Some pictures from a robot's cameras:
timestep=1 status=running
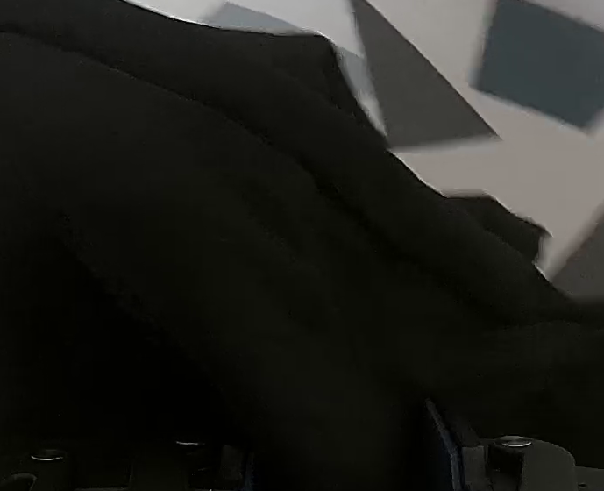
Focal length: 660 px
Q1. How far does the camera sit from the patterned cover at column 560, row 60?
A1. 320 millimeters

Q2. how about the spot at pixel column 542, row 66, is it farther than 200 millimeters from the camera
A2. yes

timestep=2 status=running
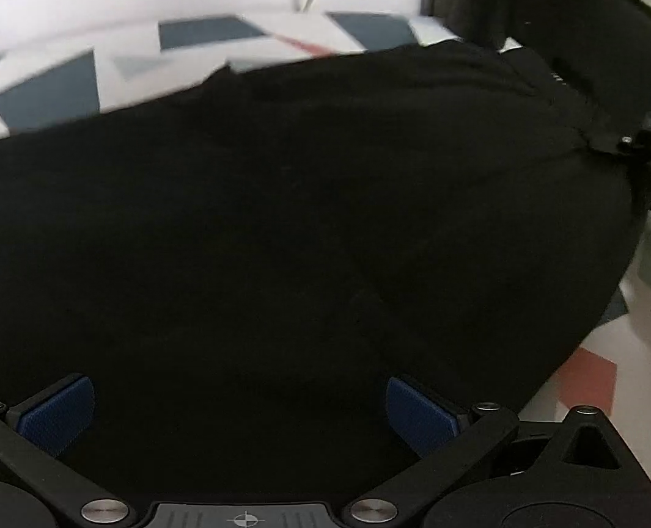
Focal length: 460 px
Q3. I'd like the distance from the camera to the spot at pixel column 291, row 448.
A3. 161 millimeters

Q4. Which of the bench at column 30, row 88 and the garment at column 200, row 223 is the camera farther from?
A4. the bench

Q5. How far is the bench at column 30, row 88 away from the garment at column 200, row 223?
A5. 234 millimeters

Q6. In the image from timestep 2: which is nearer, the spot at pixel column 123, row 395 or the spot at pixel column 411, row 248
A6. the spot at pixel column 123, row 395

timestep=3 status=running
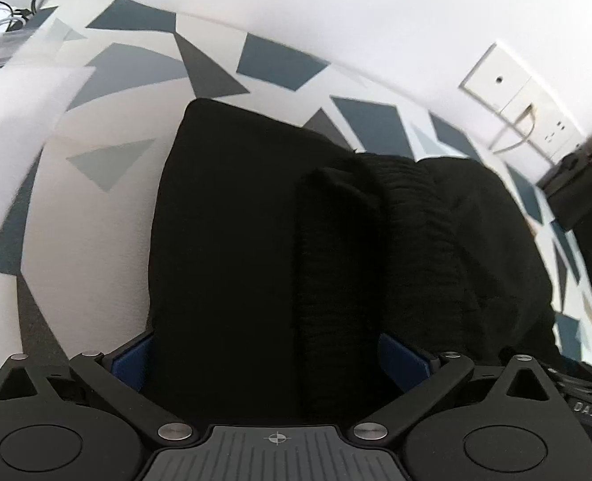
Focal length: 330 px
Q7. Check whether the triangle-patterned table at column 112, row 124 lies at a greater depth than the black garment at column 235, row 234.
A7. yes

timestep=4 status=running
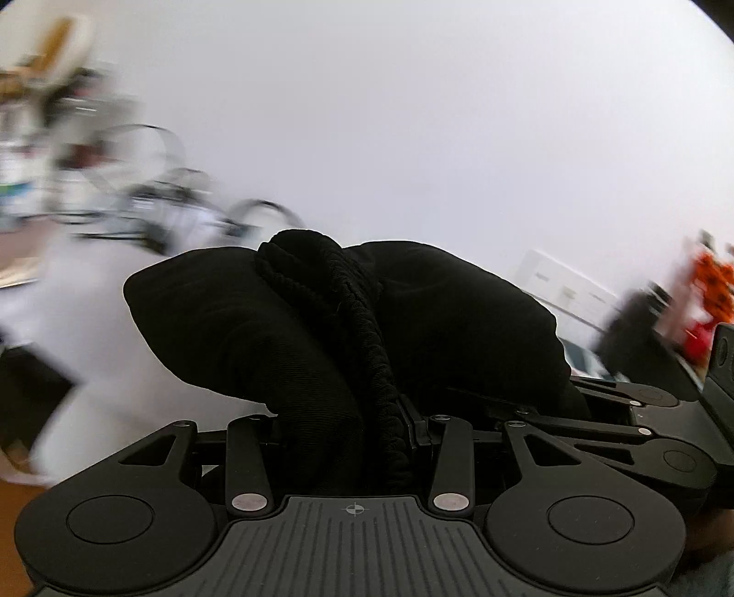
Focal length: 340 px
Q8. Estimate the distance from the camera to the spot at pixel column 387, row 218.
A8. 651 millimeters

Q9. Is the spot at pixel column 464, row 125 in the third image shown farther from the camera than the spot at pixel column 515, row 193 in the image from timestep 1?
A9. yes

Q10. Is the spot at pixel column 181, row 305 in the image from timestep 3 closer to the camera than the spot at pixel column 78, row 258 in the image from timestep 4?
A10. yes

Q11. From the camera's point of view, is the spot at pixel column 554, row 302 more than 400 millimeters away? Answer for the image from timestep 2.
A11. no

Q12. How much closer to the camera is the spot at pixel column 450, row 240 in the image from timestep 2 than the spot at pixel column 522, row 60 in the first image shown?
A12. 86 millimeters

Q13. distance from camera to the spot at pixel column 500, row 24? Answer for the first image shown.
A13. 335 millimeters

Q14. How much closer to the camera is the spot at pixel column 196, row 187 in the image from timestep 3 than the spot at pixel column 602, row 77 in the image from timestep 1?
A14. 141 millimeters

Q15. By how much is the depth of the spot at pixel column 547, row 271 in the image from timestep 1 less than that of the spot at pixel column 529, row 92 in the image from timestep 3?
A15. 144 millimeters

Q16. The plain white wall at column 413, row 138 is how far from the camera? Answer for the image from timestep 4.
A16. 565 millimeters

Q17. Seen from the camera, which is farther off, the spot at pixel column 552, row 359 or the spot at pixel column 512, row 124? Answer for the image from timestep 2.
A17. the spot at pixel column 512, row 124

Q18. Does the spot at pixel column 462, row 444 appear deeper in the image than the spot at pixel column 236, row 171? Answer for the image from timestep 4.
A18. no

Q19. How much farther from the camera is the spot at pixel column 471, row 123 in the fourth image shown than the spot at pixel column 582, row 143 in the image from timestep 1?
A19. 249 millimeters

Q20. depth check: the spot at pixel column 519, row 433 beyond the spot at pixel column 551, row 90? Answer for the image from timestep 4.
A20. no

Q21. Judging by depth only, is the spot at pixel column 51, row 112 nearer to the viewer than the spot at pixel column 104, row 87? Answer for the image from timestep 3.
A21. yes

